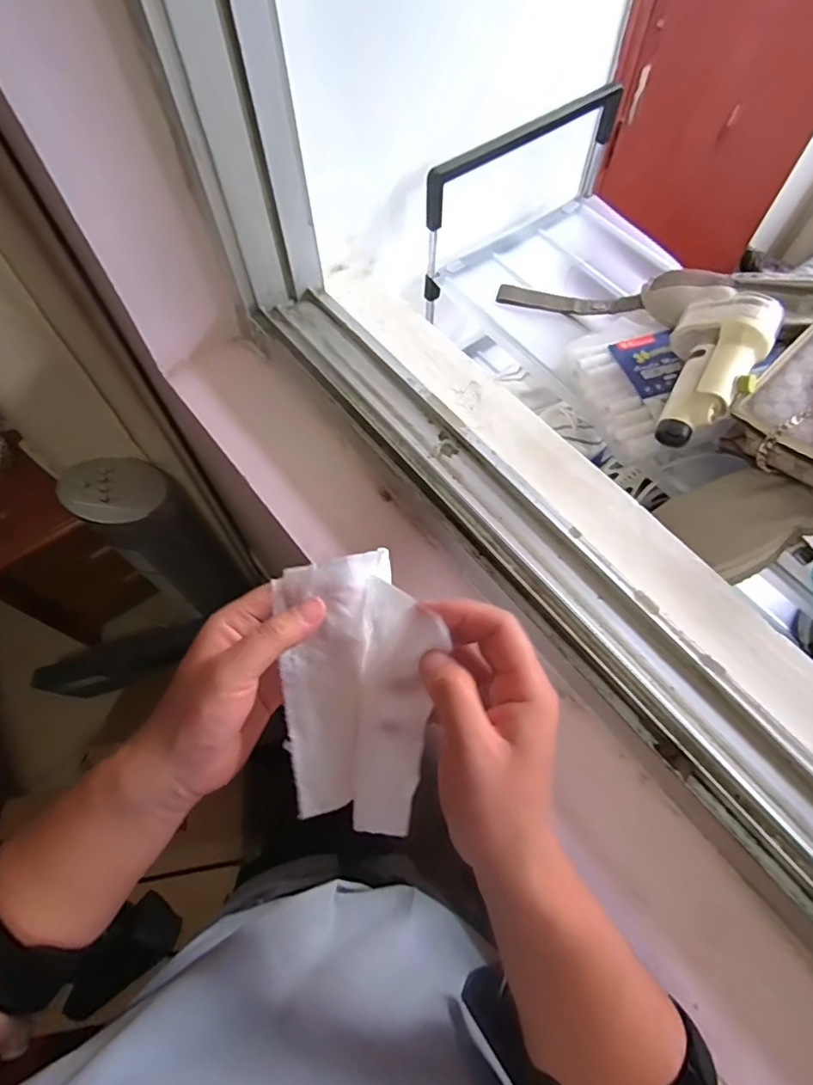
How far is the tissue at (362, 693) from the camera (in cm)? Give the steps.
Edges: (358, 553), (385, 836)
Real size ≈ 16.0 cm
Size in pixels = √((385 − 358)² + (836 − 553)²) = 284 px
Focal length ≈ 550 px
Depth = focal length × real size ÷ size in pixels = 550 × 16.0 ÷ 284 = 31.0 cm
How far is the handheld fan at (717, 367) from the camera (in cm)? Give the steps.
Edges: (758, 293), (659, 441)
Real size ≈ 17.9 cm
Size in pixels = √((758 − 659)² + (441 − 293)²) = 178 px
Depth = focal length × real size ÷ size in pixels = 550 × 17.9 ÷ 178 = 55.3 cm
